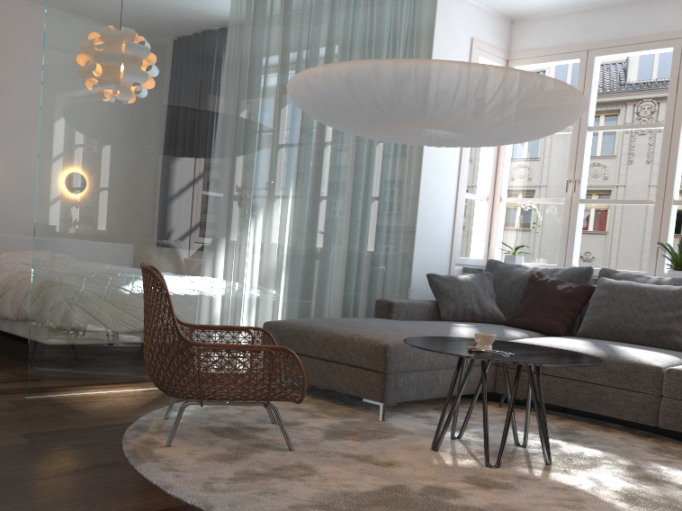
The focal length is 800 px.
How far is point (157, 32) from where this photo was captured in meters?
4.23

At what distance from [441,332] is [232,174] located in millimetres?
1501

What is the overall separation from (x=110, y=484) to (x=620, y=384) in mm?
2691

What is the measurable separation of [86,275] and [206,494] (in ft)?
6.00

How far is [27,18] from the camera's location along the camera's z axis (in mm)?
7067

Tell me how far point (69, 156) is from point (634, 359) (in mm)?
3027

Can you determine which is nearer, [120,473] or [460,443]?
[120,473]

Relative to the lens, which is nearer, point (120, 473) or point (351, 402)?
point (120, 473)

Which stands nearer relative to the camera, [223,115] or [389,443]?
[389,443]

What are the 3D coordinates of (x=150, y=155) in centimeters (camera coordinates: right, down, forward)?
(-100, -53, 424)

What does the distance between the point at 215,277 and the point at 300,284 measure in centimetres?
67

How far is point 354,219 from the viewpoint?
212 inches

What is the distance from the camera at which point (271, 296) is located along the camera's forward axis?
4.89 meters

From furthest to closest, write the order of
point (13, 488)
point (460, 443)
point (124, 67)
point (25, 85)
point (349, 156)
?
point (25, 85) → point (349, 156) → point (124, 67) → point (460, 443) → point (13, 488)

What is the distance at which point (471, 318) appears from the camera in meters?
5.39

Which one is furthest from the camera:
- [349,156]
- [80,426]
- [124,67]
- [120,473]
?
[349,156]

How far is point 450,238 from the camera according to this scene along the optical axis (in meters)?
6.16

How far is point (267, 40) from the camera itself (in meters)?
4.76

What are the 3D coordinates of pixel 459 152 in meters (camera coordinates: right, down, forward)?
(0.90, -0.78, 6.17)

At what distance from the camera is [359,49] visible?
5317 mm

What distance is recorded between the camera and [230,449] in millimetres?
3135

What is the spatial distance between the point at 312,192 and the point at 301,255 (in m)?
0.41

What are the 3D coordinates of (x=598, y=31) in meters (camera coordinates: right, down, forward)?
(1.88, -1.63, 6.01)
